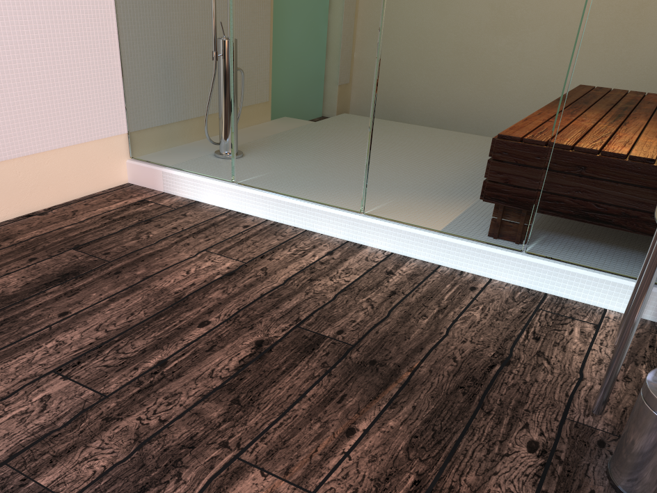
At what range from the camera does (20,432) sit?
1479 millimetres

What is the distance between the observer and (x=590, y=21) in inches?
77.9

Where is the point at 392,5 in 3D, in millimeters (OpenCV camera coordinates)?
(230, -869, 2276)

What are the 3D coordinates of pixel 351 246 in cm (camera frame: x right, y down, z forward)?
(10, 0, 264)

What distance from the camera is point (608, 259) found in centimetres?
220

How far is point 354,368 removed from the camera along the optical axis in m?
1.81

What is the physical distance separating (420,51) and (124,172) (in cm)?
172

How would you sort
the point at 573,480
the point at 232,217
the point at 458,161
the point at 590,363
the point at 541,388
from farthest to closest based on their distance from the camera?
the point at 232,217 → the point at 458,161 → the point at 590,363 → the point at 541,388 → the point at 573,480

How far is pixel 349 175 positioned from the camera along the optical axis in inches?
103

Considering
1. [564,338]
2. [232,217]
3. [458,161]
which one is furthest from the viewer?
[232,217]

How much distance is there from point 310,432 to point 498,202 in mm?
1214

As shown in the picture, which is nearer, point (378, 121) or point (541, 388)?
point (541, 388)

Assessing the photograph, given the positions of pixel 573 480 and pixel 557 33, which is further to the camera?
pixel 557 33

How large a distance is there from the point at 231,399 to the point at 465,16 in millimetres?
1499

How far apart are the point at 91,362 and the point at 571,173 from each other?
168 centimetres

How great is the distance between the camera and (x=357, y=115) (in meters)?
2.49

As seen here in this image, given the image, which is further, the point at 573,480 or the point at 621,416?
the point at 621,416

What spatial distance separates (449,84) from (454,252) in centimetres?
64

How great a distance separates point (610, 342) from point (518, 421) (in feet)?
1.97

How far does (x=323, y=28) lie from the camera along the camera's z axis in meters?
2.44

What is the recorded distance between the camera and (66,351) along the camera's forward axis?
1797 millimetres

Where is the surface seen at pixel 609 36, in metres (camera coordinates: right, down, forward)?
(0.88, -0.65, 1.96)

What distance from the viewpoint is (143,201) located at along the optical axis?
3.01m
